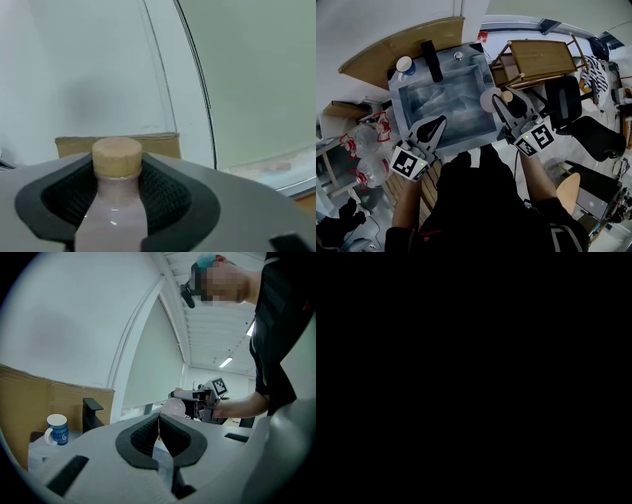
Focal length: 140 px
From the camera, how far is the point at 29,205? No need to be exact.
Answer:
0.04 metres
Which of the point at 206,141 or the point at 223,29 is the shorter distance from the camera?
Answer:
the point at 206,141
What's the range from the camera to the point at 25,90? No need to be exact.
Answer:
0.68 metres
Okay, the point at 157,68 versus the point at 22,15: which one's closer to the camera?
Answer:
the point at 157,68
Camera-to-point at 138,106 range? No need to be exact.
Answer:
0.48 metres
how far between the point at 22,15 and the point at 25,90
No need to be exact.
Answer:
0.75 metres
